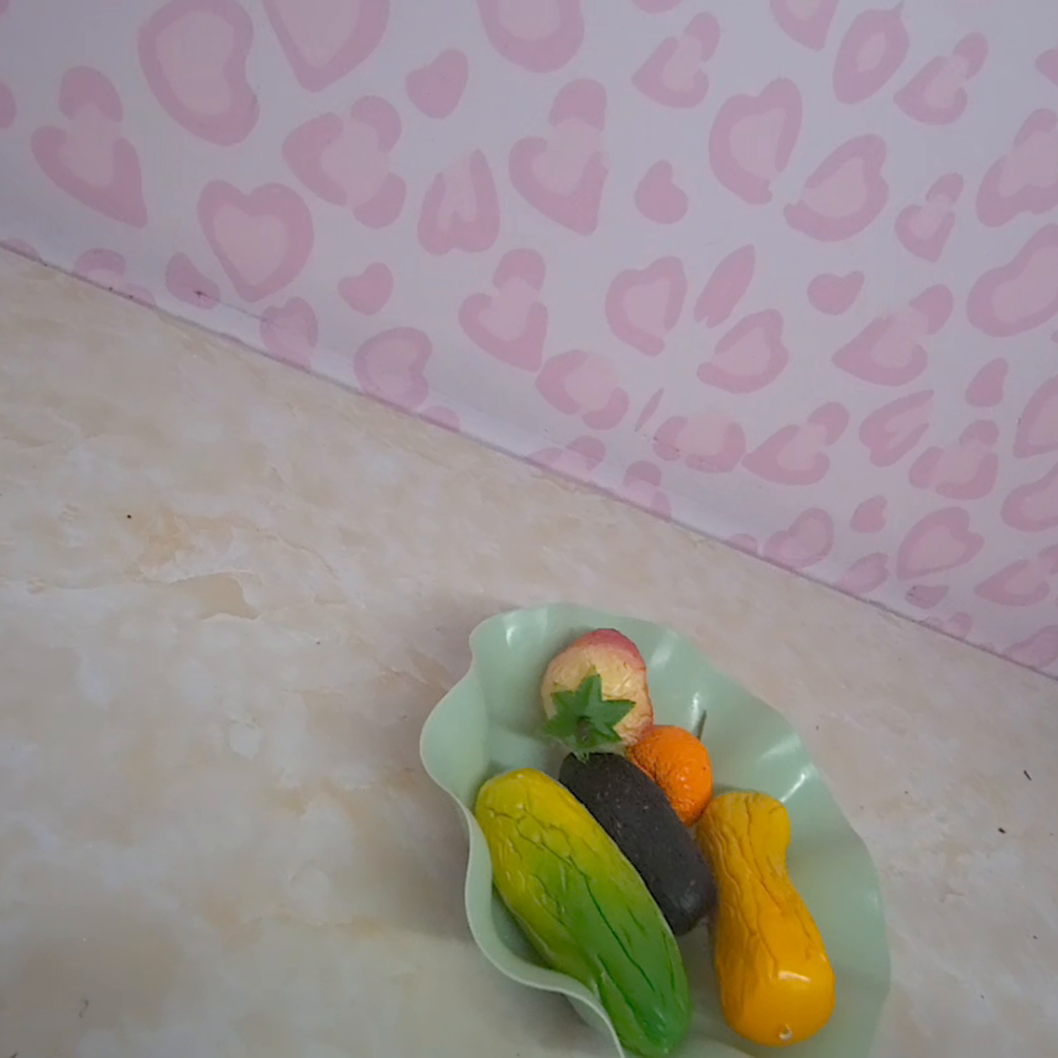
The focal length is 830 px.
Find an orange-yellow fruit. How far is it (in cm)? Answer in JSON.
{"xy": [667, 752], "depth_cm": 40.7}
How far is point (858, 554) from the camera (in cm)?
74.1
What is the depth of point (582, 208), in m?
0.543
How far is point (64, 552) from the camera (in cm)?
38.7
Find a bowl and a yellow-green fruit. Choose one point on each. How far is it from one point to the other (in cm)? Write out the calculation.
Bowl: pixel (478, 743), depth ≈ 37.2 cm
Yellow-green fruit: pixel (577, 897), depth ≈ 33.2 cm
Gap across the image ≈ 6.6 cm
Depth gap = 37.2 - 33.2 = 4.0 cm
Straight-line distance = √(gap across the image² + depth gap²) = √(6.6² + 4.0²) = 7.7 cm
